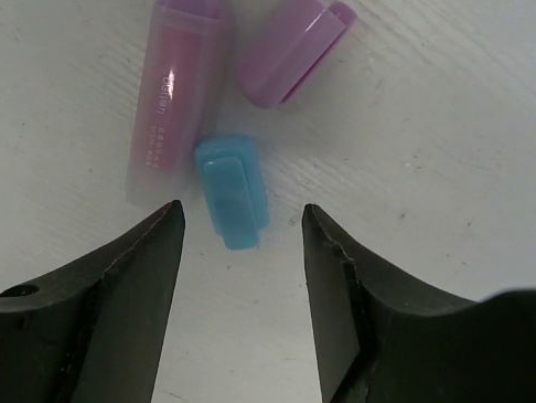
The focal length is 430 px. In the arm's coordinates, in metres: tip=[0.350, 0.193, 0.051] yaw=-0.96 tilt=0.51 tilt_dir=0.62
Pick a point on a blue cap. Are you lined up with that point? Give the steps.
Blue cap: pixel (231, 190)
Going straight down, the gripper lands at: (244, 188)
Offset right in the image: about -0.004 m
Offset up in the image: about -0.001 m
Image right, in the arm's axes = (cos(yaw), sin(yaw)) = (cos(-0.96), sin(-0.96)) = (0.574, -0.819)
Image up, in the arm's axes = (-sin(yaw), cos(yaw)) = (0.819, 0.574)
Move = offset right * image right + offset up * image up = -0.004 * (0.574, -0.819) + (-0.001) * (0.819, 0.574) = (-0.003, 0.003) m
Target = tip + move = (0.350, 0.193) + (-0.003, 0.003) = (0.347, 0.196) m
Distance to move = sqrt((-0.003)^2 + 0.003^2) = 0.004 m
Lined up (within 0.02 m)? 0.004 < 0.02, so yes
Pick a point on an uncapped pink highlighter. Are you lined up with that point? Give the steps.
Uncapped pink highlighter: pixel (172, 80)
Going straight down, the gripper lands at: (244, 188)
Offset right in the image: about -0.025 m
Offset up in the image: about 0.042 m
Image right, in the arm's axes = (cos(yaw), sin(yaw)) = (cos(-0.96), sin(-0.96)) = (0.574, -0.819)
Image up, in the arm's axes = (-sin(yaw), cos(yaw)) = (0.819, 0.574)
Move = offset right * image right + offset up * image up = -0.025 * (0.574, -0.819) + 0.042 * (0.819, 0.574) = (0.020, 0.045) m
Target = tip + move = (0.350, 0.193) + (0.020, 0.045) = (0.370, 0.238) m
Distance to move = sqrt(0.020^2 + 0.045^2) = 0.049 m
Lined up (within 0.02 m)? 0.049 >= 0.02, so no
